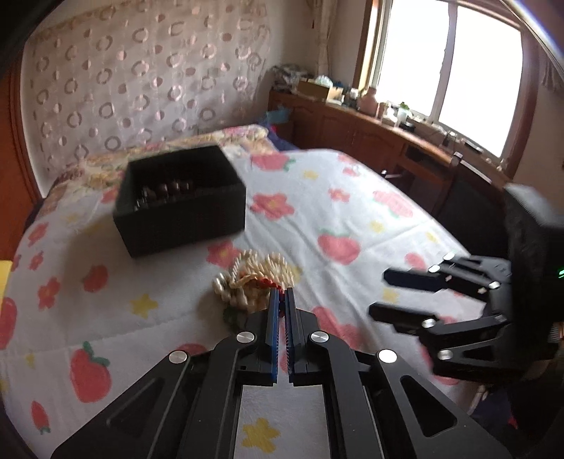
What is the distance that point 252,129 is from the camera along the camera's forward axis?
1251 millimetres

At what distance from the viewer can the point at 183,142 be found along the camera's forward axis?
1096 mm

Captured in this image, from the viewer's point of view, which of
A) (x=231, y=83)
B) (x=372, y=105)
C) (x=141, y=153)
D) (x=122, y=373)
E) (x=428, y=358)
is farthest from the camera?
(x=231, y=83)

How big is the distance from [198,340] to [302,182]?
264mm

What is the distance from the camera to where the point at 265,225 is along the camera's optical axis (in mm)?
244

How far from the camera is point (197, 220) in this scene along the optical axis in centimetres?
19.3

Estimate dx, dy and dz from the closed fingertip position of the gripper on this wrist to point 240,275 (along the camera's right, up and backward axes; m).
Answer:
(-0.033, 0.007, -0.040)

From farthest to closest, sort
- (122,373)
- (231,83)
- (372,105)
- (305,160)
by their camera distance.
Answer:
(231,83), (372,105), (305,160), (122,373)

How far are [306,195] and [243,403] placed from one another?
0.261 meters

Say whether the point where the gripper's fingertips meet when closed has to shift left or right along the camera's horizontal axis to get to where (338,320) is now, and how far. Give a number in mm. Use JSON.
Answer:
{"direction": "right", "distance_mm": 48}

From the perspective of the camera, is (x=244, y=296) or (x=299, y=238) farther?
(x=299, y=238)

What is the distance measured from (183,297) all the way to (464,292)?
0.794ft

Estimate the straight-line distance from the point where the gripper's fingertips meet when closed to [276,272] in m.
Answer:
0.053

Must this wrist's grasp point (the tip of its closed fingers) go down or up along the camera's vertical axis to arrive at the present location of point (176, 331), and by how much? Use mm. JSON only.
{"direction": "down", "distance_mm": 36}

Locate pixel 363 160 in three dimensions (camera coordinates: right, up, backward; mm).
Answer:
(560, 546, -1341)

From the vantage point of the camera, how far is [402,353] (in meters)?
0.148

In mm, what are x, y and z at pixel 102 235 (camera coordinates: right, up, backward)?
(-217, 6, -198)

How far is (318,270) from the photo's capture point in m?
0.206

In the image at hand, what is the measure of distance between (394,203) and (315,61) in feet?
6.913

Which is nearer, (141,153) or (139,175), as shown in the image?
(139,175)

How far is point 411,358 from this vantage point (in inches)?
5.68

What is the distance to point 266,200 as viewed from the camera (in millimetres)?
280

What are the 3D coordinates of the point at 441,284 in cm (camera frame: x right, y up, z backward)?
(13.5, -3.8, -14.5)

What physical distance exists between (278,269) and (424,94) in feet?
6.230

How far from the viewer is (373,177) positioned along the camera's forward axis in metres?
0.389

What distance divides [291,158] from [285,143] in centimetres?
89.4

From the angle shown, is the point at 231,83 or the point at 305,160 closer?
the point at 305,160
